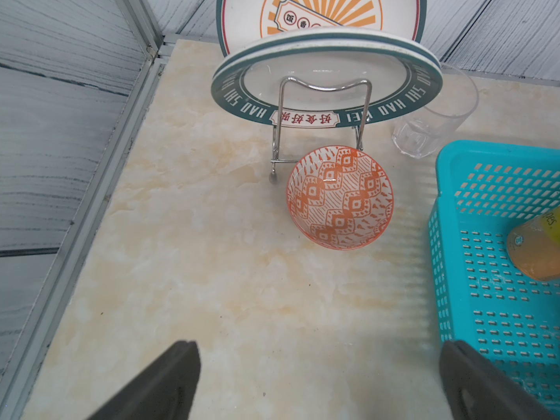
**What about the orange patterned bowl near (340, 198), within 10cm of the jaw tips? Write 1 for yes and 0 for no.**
0

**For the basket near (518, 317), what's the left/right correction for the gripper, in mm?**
right: 233mm

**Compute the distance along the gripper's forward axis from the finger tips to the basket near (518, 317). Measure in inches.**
approx. 5.7in

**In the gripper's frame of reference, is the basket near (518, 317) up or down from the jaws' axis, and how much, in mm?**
down: 158mm

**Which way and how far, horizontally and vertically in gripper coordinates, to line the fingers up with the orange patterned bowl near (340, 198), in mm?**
right: 36mm, then down: 60mm

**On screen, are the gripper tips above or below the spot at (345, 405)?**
above

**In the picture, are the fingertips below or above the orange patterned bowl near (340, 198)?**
below

